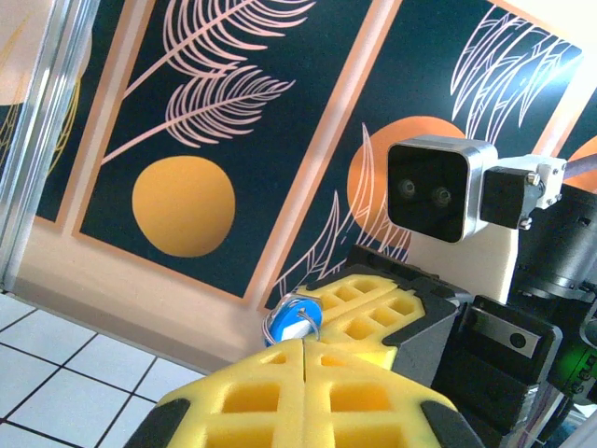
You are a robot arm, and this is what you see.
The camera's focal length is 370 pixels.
The actual distance between pixel (x=455, y=360) and pixel (x=41, y=55) is close to 67.7cm.
Pixel (x=171, y=386) appears at a camera distance of 54.2cm.
Checking pixel (x=536, y=252) against pixel (x=455, y=360), the farther from the camera turns out to be pixel (x=536, y=252).
In terms of distance to the camera, between pixel (x=41, y=55) and pixel (x=438, y=184) the larger belongs to pixel (x=41, y=55).
Pixel (x=209, y=168) lies at roughly 62.2cm from the camera.
